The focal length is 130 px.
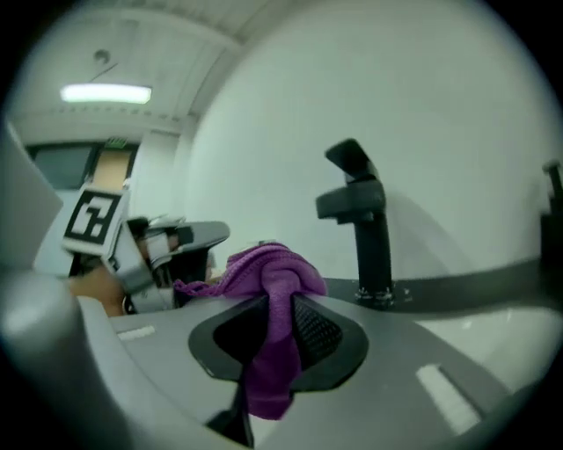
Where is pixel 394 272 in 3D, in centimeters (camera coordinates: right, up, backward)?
(18.2, -7.8, -17.2)

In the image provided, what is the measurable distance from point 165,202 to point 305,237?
2.279m

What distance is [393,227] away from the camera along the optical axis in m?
0.178

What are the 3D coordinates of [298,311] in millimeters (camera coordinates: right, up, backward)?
(12, -63, -87)

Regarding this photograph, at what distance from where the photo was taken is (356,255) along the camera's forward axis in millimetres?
220

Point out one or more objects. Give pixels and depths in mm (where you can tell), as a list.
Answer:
- cloth [274, 289]: 98 mm
- faucet [364, 221]

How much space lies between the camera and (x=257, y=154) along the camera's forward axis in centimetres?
43.3

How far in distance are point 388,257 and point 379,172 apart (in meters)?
0.144

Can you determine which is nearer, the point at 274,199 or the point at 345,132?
the point at 345,132

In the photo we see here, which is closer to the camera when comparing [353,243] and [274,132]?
[353,243]

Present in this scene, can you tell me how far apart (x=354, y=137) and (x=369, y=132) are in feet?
0.094

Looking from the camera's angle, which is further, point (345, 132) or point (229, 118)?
point (229, 118)

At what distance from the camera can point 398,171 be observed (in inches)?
6.55

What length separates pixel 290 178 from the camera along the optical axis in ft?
1.069

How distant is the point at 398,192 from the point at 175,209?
216.7 centimetres

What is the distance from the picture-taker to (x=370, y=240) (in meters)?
0.142

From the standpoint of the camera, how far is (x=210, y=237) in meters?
0.146

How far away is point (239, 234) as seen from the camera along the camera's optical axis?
50.2cm
